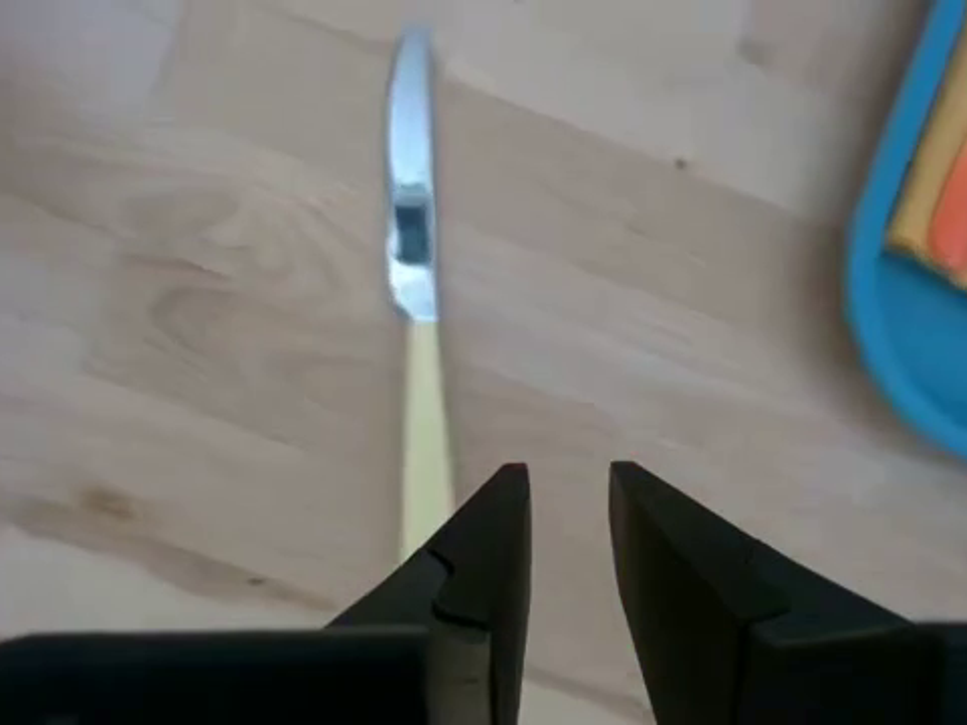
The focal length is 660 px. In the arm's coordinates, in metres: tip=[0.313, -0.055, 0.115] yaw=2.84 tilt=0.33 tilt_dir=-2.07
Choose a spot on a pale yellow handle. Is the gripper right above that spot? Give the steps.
Pale yellow handle: at (428, 411)
Spot straight below the gripper: (508, 413)
Offset right in the image ≈ -0.030 m
Offset up in the image ≈ 0.001 m
Image right, in the arm's axes = (cos(yaw), sin(yaw)) = (cos(2.84), sin(2.84)) = (-0.955, 0.297)
Image up, in the arm's axes = (-sin(yaw), cos(yaw)) = (-0.297, -0.955)
Move = offset right × image right + offset up × image up = -0.030 × (-0.955, 0.297) + 0.001 × (-0.297, -0.955) = (0.028, -0.010) m
New position = tip + move = (0.313, -0.055) + (0.028, -0.010) = (0.341, -0.065) m
Length of the move = √(0.028² + (-0.010)²) = 0.030 m
Lined up (within 0.02 m)? 0.030 ≥ 0.02, so no
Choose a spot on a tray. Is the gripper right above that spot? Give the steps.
Tray: at (951, 393)
Spot straight below the gripper: (508, 413)
Offset right in the image ≈ 0.169 m
Offset up in the image ≈ 0.005 m
Image right, in the arm's axes = (cos(yaw), sin(yaw)) = (cos(2.84), sin(2.84)) = (-0.955, 0.297)
Image up, in the arm's axes = (-sin(yaw), cos(yaw)) = (-0.297, -0.955)
Move = offset right × image right + offset up × image up = 0.169 × (-0.955, 0.297) + 0.005 × (-0.297, -0.955) = (-0.163, 0.045) m
New position = tip + move = (0.313, -0.055) + (-0.163, 0.045) = (0.150, -0.010) m
Length of the move = √((-0.163)² + 0.045²) = 0.169 m
Lined up (within 0.02 m)? 0.169 ≥ 0.02, so no
